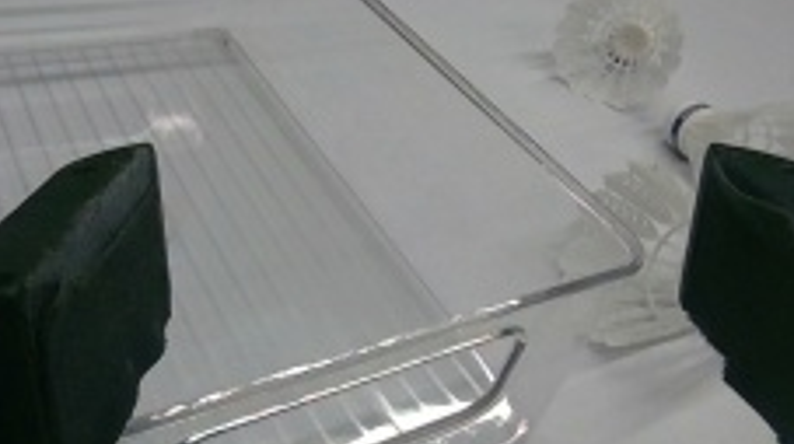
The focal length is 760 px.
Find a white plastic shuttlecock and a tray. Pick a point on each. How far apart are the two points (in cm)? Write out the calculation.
White plastic shuttlecock: pixel (617, 40), depth ≈ 40.0 cm
Tray: pixel (89, 5), depth ≈ 37.5 cm
Gap in the image plane ≈ 27.0 cm
Depth gap = 40.0 − 37.5 = 2.5 cm
Distance = √(gap in the image plane² + depth gap²) = √(27.0² + 2.5²) = 27.1 cm
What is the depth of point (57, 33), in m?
0.350
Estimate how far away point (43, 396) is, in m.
0.072
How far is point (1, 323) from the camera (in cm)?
6.9
